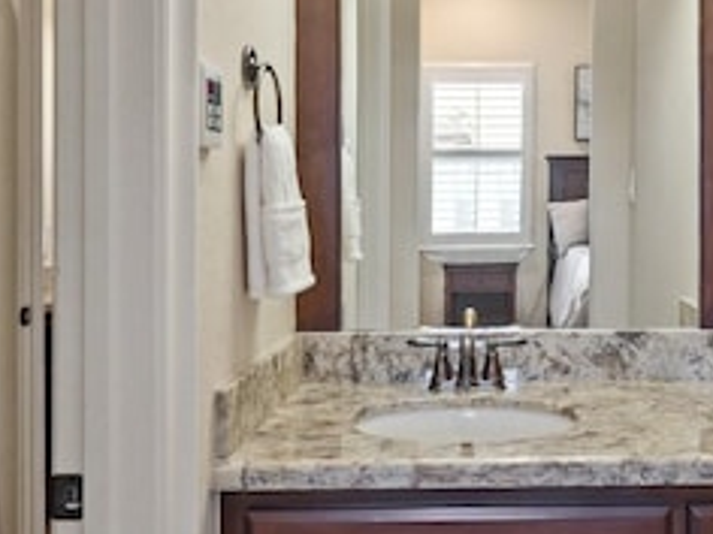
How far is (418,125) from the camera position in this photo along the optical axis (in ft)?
6.76

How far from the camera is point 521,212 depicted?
6.69 feet

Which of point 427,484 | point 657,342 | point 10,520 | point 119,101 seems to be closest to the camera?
point 119,101

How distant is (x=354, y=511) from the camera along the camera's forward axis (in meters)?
1.45

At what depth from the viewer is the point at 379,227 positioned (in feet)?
6.73

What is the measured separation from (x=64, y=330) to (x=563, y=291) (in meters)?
1.10

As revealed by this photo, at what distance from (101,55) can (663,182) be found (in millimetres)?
1234

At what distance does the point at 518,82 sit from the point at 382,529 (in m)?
1.04

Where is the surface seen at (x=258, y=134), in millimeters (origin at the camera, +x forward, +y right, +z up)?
(1670, -161, 235)

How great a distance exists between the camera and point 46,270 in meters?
2.99

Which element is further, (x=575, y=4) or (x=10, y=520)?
(x=10, y=520)

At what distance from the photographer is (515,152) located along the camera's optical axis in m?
2.04

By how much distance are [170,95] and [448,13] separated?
3.25ft

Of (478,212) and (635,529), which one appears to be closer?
(635,529)

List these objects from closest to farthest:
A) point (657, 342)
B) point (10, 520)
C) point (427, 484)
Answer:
point (427, 484), point (657, 342), point (10, 520)

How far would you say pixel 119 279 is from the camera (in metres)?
1.21

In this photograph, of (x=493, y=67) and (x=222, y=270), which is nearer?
(x=222, y=270)

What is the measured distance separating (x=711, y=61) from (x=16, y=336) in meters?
2.02

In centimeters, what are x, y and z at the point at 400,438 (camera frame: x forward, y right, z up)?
(166, 9, -30)

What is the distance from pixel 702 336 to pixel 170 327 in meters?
1.15

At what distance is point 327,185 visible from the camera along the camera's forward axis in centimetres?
197

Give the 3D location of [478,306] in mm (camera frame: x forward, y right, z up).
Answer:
(2014, 273, -83)

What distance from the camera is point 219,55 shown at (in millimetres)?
1436
